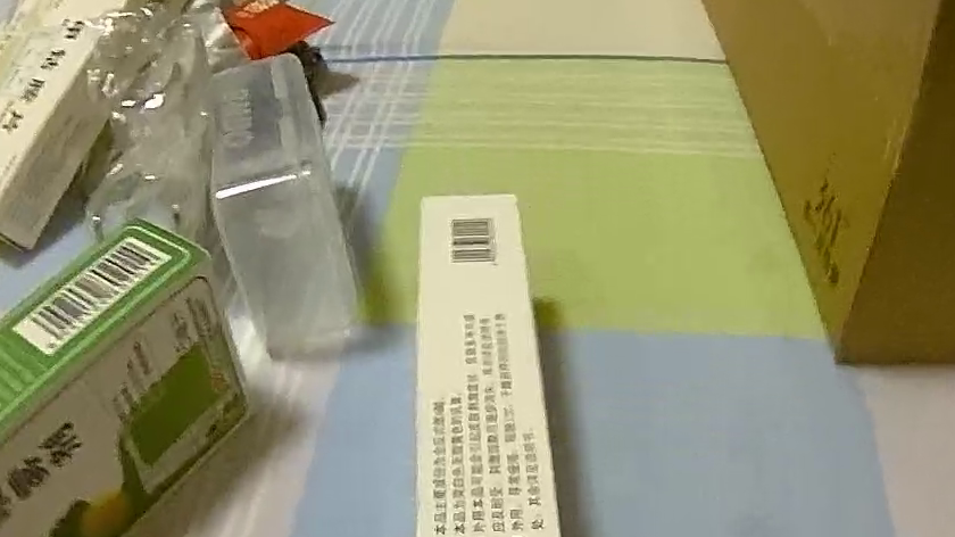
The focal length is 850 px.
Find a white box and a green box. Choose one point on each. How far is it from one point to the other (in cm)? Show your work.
White box: pixel (488, 525), depth: about 14.1 cm
Green box: pixel (26, 457), depth: about 16.0 cm
Difference in the image plane: about 9.7 cm
Depth difference = 16.0 - 14.1 = 1.9 cm
Distance = sqrt(difference in the image plane^2 + depth difference^2) = sqrt(9.7^2 + 1.9^2) = 9.9 cm
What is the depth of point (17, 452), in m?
0.16
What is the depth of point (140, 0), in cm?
28.3
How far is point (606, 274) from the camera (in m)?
0.26
